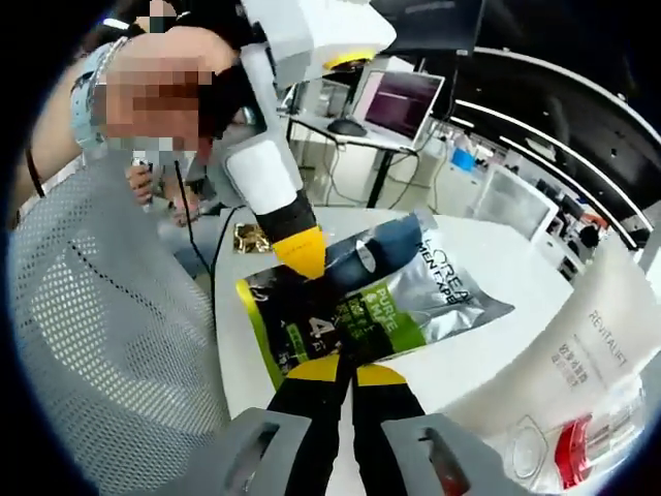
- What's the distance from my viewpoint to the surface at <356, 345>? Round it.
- 12 cm.
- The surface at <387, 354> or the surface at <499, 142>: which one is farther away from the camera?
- The surface at <499, 142>.
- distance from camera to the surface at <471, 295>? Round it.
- 13 cm.
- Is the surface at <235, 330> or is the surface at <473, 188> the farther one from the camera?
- The surface at <473, 188>.
